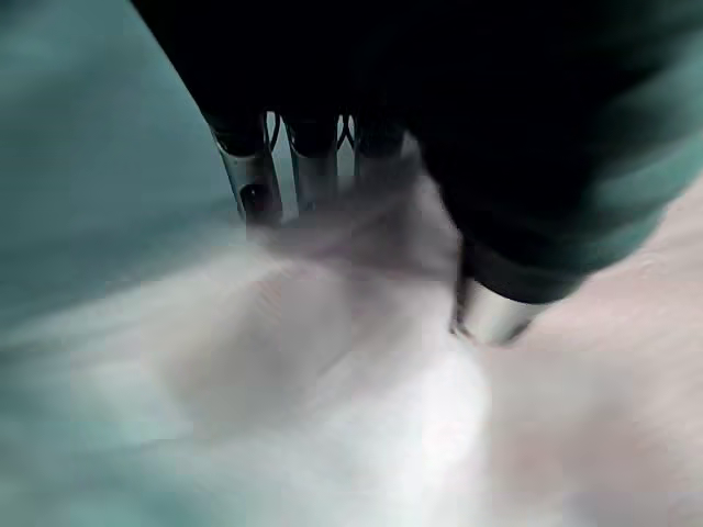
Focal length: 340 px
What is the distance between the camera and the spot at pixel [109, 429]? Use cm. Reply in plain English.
The spot at pixel [109, 429] sits about 15.9 centimetres away.
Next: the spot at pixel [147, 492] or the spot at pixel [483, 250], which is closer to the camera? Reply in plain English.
the spot at pixel [483, 250]
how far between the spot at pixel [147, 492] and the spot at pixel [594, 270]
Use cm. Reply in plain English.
My estimate is 19.2 centimetres.
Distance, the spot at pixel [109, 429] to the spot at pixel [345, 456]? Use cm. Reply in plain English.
That's roughly 11.3 centimetres.
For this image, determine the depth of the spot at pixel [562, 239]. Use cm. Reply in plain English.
6.1 centimetres, roughly.
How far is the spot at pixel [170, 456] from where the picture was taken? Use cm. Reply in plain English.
I'd say 15.3 centimetres.
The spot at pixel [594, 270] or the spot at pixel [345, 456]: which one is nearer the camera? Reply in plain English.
The spot at pixel [594, 270] is nearer.
